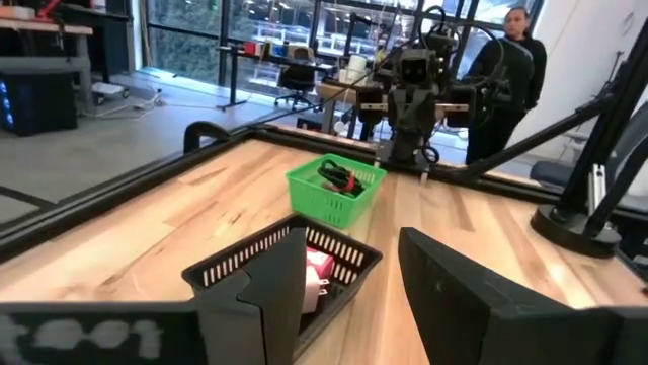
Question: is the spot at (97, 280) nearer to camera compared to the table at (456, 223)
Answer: yes

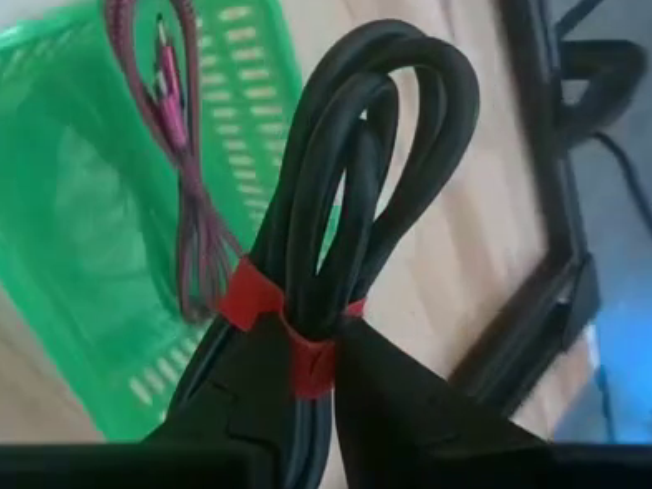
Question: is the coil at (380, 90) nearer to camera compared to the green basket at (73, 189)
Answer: yes

